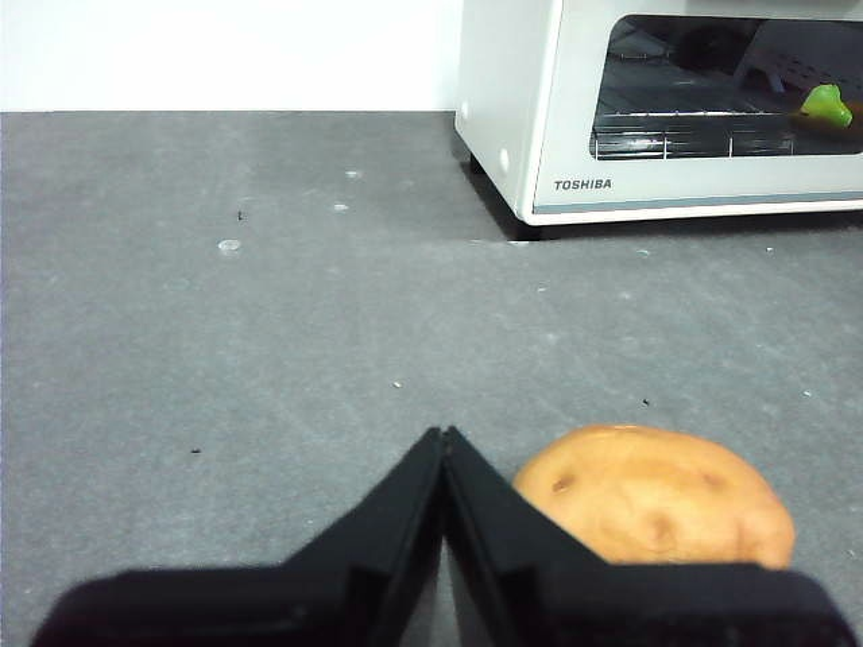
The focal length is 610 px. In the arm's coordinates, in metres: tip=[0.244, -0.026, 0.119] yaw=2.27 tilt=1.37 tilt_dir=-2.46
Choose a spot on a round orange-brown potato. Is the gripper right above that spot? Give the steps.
Round orange-brown potato: at (642, 495)
Where the gripper would land: below the picture
Gap right in the picture ≈ 0.064 m
Gap up in the picture ≈ 0.045 m
Picture right, in the arm's axes = (cos(yaw), sin(yaw)) = (cos(2.27), sin(2.27)) = (-0.644, 0.765)
Picture up, in the arm's axes = (-sin(yaw), cos(yaw)) = (-0.765, -0.644)
Move = gap right × picture right + gap up × picture up = 0.064 × (-0.644, 0.765) + 0.045 × (-0.765, -0.644) = (-0.076, 0.020) m
New position = tip + move = (0.244, -0.026) + (-0.076, 0.020) = (0.168, -0.006) m
Length of the move = √((-0.076)² + 0.020²) = 0.079 m
Lined up (within 0.02 m)? 0.079 ≥ 0.02, so no
